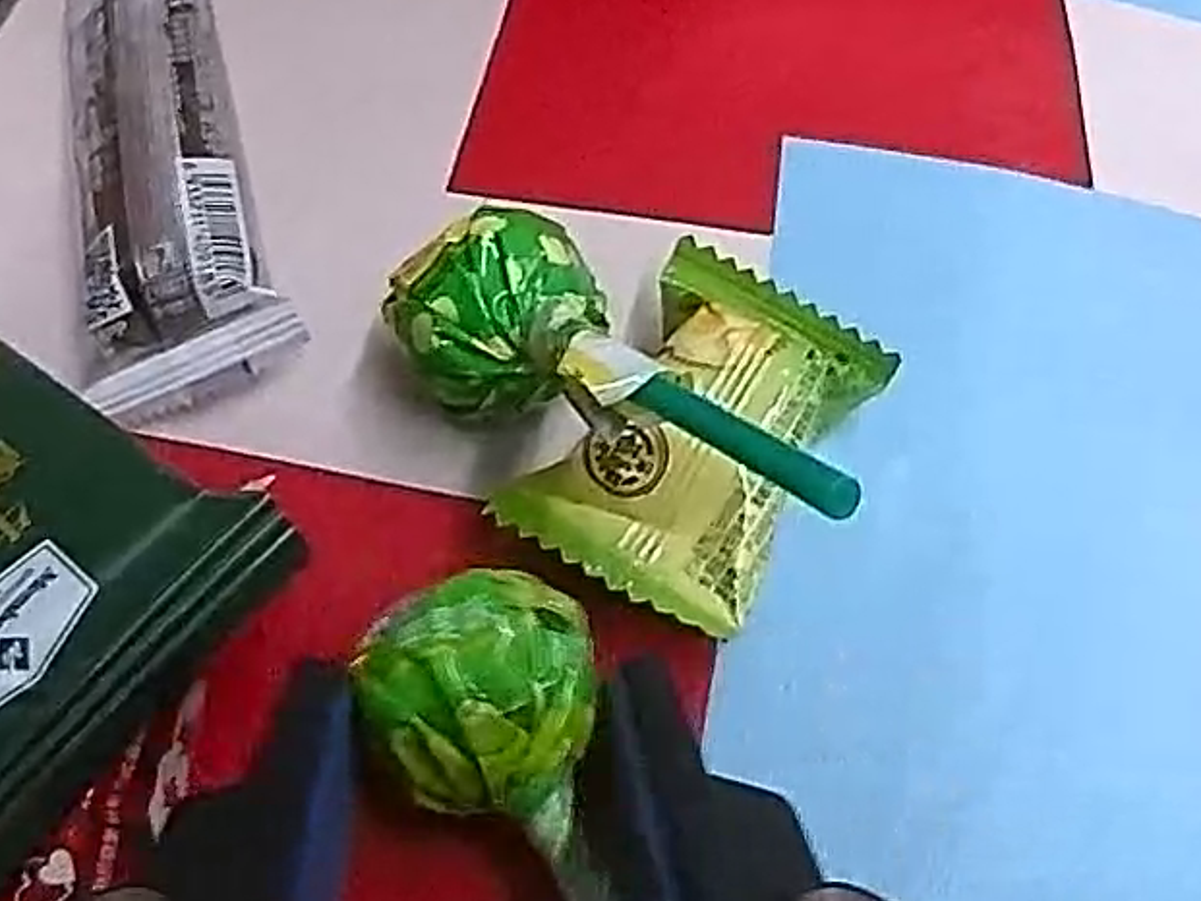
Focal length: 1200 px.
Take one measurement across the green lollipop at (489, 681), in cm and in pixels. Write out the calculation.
Real size ≈ 2.5 cm
Opposite edges: (437, 810), (531, 579)
Size in the image = √((531 − 437)² + (810 − 579)²) = 249 px
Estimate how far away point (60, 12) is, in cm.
20.2
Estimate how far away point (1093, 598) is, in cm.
13.0
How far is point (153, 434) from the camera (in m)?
0.15
